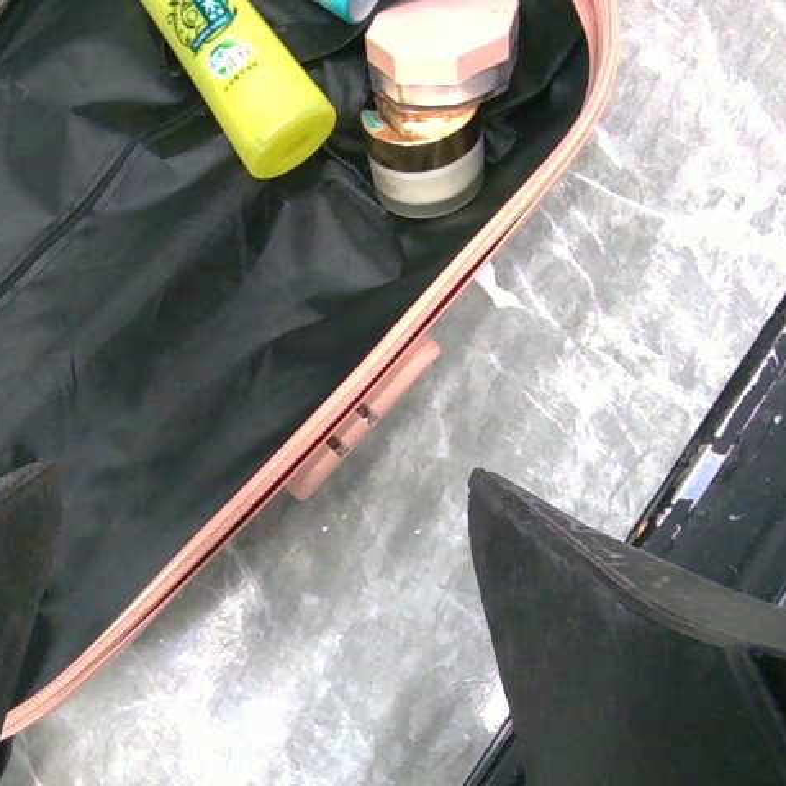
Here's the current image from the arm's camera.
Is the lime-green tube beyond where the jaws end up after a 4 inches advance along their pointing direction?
Yes
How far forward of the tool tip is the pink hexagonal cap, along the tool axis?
Approximately 9.0 inches
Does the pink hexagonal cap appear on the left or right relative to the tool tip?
Right
